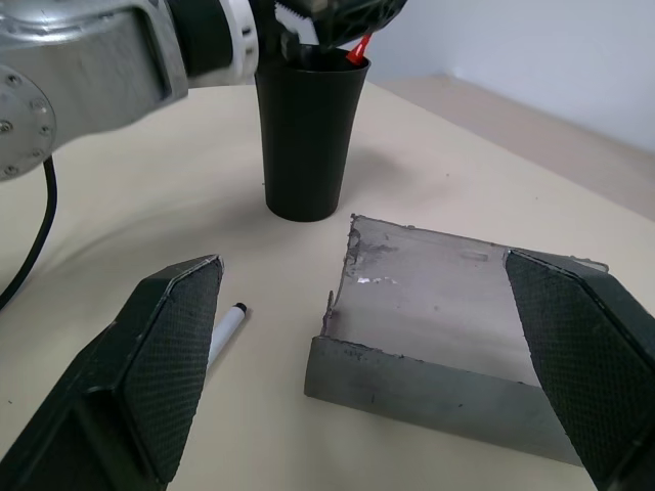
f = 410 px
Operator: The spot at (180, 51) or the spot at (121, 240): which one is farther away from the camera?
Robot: The spot at (121, 240).
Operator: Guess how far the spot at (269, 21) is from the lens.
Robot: ~20.7 centimetres.
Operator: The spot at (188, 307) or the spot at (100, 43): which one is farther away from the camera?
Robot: The spot at (100, 43).
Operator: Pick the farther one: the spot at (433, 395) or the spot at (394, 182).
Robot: The spot at (394, 182).
